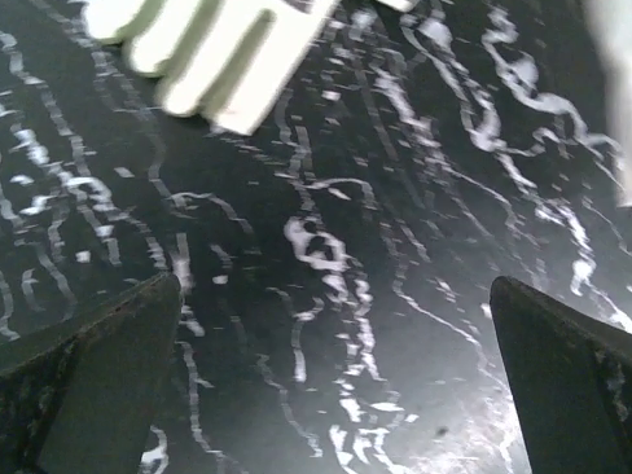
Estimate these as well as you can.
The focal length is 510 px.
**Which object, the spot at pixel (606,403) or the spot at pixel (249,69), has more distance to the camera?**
The spot at pixel (249,69).

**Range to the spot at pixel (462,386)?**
298 millimeters.

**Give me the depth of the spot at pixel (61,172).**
337 millimeters.

